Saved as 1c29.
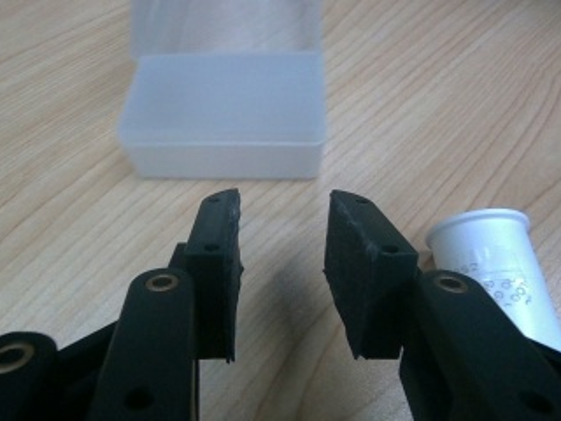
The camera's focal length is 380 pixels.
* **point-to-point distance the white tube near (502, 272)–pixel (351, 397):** 0.051 m
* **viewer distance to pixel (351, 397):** 0.106 m
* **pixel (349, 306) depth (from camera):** 0.085 m
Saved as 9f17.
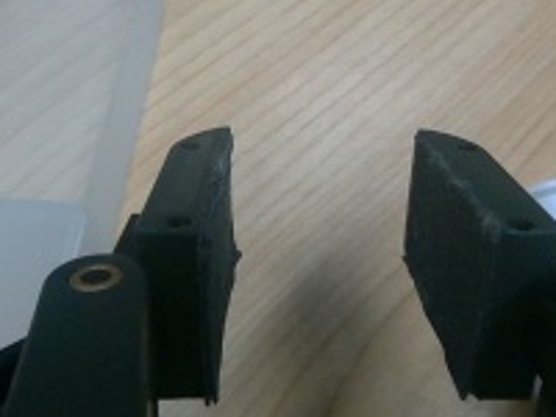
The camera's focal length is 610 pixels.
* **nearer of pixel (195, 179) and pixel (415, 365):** pixel (195, 179)
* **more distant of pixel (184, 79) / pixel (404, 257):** pixel (184, 79)
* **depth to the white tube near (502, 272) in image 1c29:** 0.100 m
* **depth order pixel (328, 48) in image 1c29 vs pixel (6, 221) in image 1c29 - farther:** pixel (328, 48) in image 1c29
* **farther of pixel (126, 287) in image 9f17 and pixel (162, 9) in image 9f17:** pixel (162, 9) in image 9f17
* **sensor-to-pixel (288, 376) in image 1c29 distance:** 0.109 m
